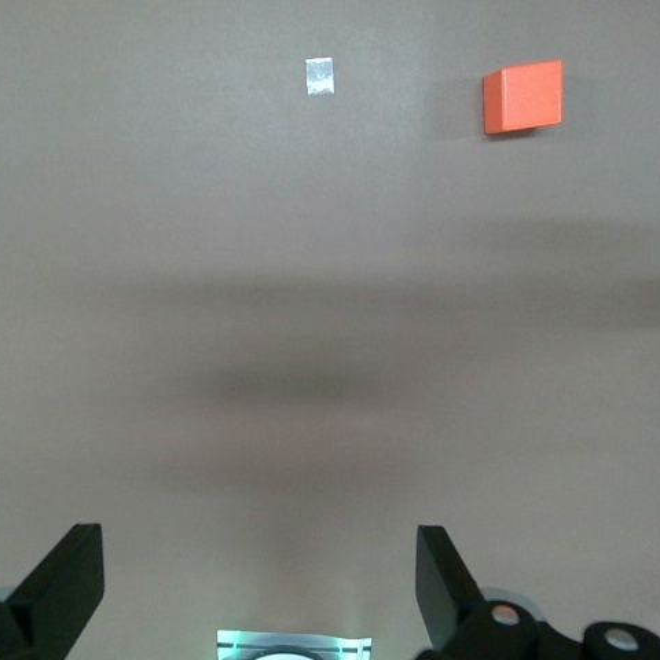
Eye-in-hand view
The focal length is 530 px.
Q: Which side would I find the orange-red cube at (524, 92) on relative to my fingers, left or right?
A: Right.
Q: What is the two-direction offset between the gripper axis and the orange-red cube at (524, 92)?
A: Right by 202 mm, up by 240 mm.
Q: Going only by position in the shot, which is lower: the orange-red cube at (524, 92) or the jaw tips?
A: The jaw tips.
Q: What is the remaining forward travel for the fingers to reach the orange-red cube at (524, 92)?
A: 300 mm.
